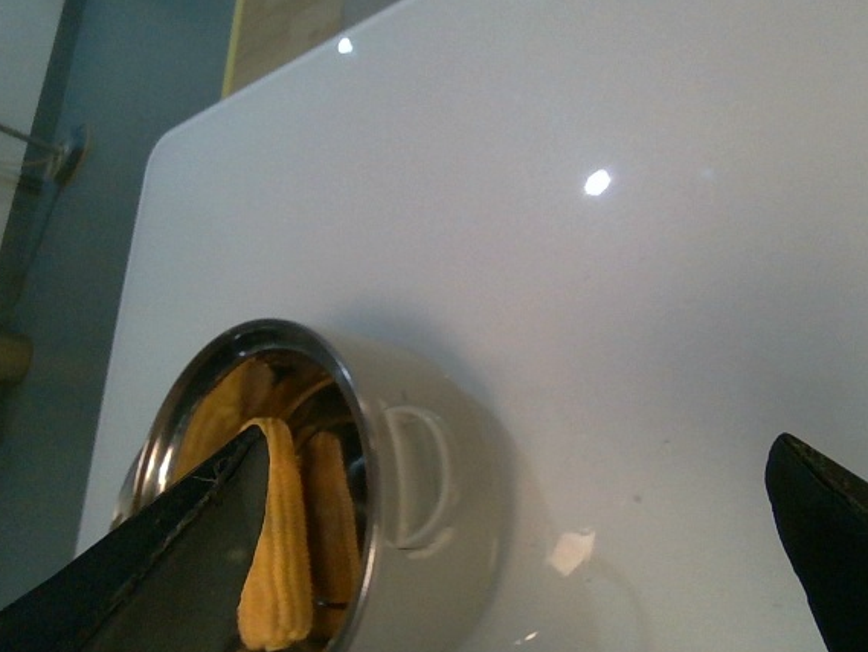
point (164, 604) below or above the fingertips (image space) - below
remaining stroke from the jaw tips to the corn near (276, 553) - 6.7 inches
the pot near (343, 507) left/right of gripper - left
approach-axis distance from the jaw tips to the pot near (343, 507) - 8.7 inches
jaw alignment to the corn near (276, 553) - left by 4.9 inches / down by 9.4 inches
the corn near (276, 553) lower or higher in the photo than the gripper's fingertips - lower
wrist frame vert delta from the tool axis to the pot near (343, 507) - down by 10.0 inches
